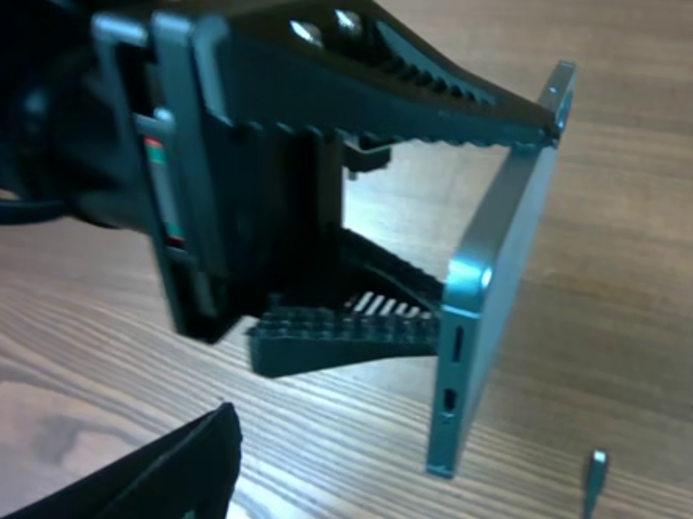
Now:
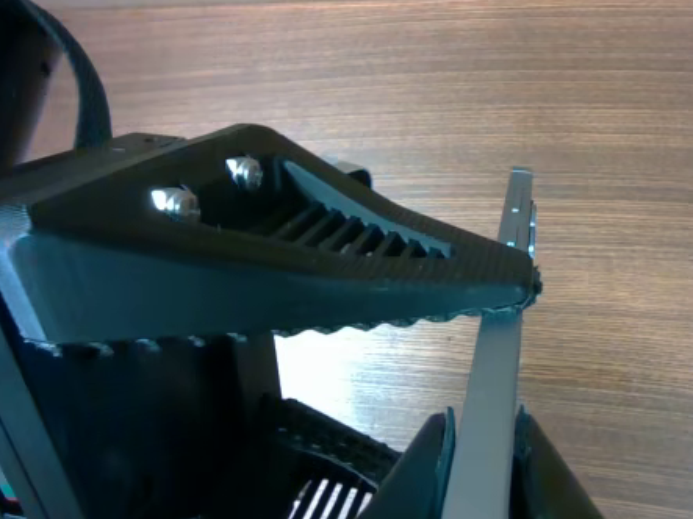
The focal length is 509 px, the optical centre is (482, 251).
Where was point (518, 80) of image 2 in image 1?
[588, 4]
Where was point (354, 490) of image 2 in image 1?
[392, 299]
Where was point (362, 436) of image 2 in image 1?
[403, 262]
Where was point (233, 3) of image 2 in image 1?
out of view
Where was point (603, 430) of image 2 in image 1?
[616, 342]
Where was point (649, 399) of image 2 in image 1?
[665, 320]
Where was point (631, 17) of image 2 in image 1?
out of view
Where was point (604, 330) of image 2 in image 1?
[633, 253]
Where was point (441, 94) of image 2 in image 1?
[511, 11]
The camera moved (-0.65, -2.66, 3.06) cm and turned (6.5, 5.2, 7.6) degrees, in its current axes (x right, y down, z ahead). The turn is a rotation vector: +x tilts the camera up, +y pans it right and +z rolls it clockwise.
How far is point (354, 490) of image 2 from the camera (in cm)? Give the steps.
In image 1: (392, 299)
Lens distortion: small
Without the rotation = (392, 299) rotated by (-6.5, -5.2, -7.6) degrees = (353, 375)
Disparity in y = 375 - 490 = -115 px
Pixels from centre = 375 - 251 = 124 px
Depth = (focal length * move down - pixels from centre * move ahead) / disparity = (509 * (-2.66) - 124 * 3.06) / (-115) = (-1353.94 - 379.44) / (-115) = -1733.38 / (-115) = 15.1 cm
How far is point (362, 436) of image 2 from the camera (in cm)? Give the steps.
In image 1: (403, 262)
Lens distortion: small
Without the rotation = (403, 262) rotated by (-6.5, -5.2, -7.6) degrees = (360, 335)
Disparity in y = 335 - 436 = -101 px
Pixels from centre = 335 - 251 = 84 px
Depth = (focal length * move down - pixels from centre * move ahead) / disparity = (509 * (-2.66) - 84 * 3.06) / (-101) = (-1353.94 - 257.04) / (-101) = -1610.98 / (-101) = 16.0 cm
